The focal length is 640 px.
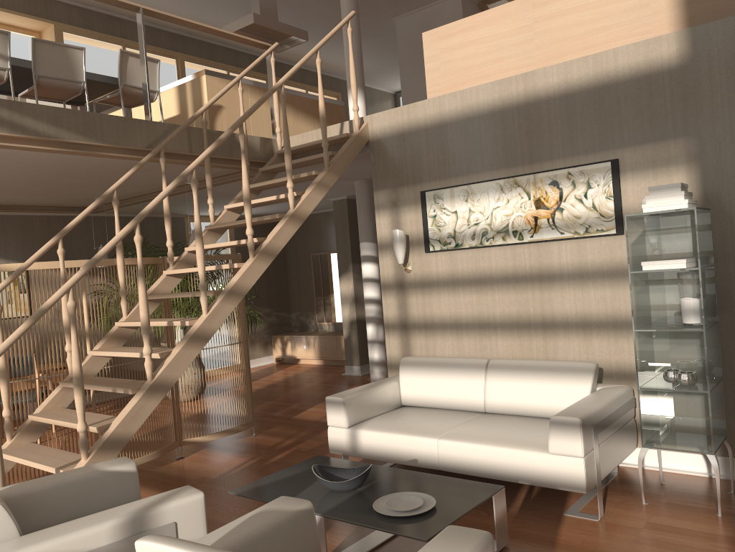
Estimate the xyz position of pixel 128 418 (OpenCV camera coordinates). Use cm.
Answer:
(-132, 79, 352)

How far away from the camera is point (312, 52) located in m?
4.88

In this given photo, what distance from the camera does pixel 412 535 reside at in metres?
2.64

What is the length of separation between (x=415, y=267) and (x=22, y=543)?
3499mm

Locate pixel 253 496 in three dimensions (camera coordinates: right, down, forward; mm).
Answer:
(-590, 1133, 3278)

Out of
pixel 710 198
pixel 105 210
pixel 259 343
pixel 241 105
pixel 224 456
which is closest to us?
pixel 710 198

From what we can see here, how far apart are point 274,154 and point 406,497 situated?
3812mm

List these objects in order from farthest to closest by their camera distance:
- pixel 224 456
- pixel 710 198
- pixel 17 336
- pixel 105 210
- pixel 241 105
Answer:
pixel 105 210 → pixel 241 105 → pixel 224 456 → pixel 710 198 → pixel 17 336

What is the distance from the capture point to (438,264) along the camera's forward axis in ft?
16.4

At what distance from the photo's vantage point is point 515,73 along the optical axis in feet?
15.5

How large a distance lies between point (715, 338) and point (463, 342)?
1.85 metres

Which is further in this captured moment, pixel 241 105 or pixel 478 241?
pixel 241 105

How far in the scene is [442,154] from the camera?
4.93 meters

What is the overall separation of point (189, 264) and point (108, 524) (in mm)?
2893

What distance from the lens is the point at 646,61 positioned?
13.0ft

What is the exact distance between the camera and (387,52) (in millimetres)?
11004

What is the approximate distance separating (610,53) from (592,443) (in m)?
2.46

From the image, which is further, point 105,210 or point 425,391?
point 105,210

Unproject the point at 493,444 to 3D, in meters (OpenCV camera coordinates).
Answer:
(0.71, 0.95, 3.57)

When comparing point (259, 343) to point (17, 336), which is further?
point (259, 343)

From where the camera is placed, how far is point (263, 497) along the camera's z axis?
10.7 ft

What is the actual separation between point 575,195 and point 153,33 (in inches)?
280

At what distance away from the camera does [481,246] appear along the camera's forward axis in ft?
15.6
